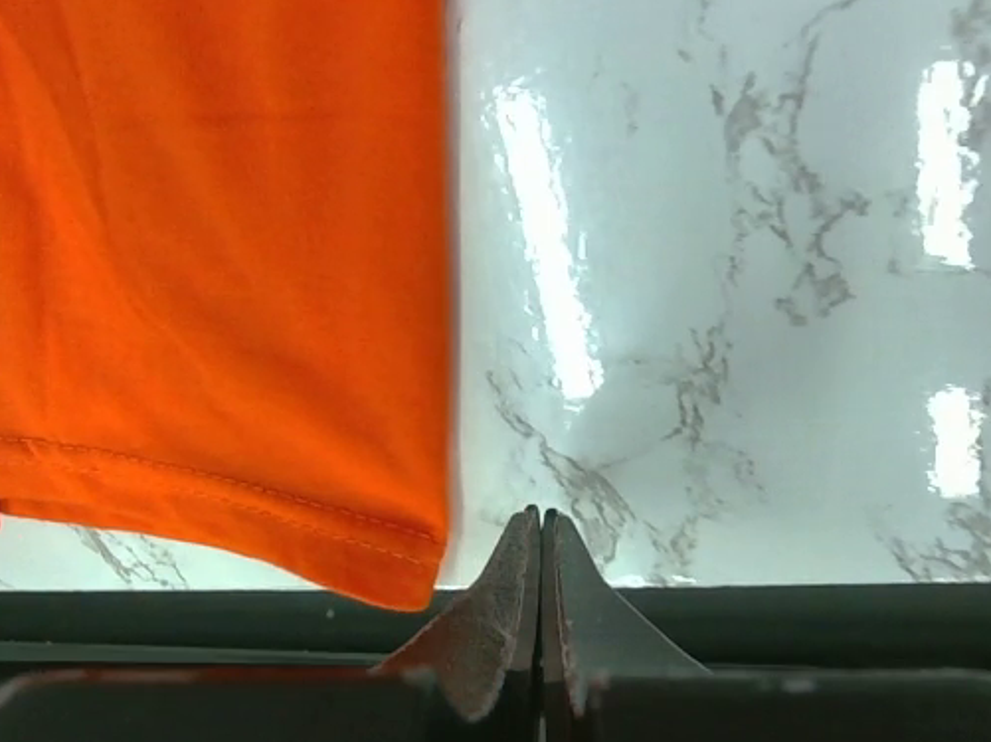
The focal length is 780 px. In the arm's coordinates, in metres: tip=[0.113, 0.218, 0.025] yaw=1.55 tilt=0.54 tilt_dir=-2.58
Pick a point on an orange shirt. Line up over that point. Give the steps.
Orange shirt: at (188, 246)
Spot straight below the gripper: (569, 489)
Offset right in the image ≈ -0.081 m
Offset up in the image ≈ 0.048 m
Image right, in the arm's axes = (cos(yaw), sin(yaw)) = (cos(1.55), sin(1.55)) = (0.021, 1.000)
Image up, in the arm's axes = (-sin(yaw), cos(yaw)) = (-1.000, 0.021)
Move = offset right * image right + offset up * image up = -0.081 * (0.021, 1.000) + 0.048 * (-1.000, 0.021) = (-0.050, -0.080) m
New position = tip + move = (0.113, 0.218) + (-0.050, -0.080) = (0.063, 0.138) m
Distance to move = sqrt((-0.050)^2 + (-0.080)^2) = 0.094 m
Already lined up (within 0.02 m)? 0.094 >= 0.02, so no
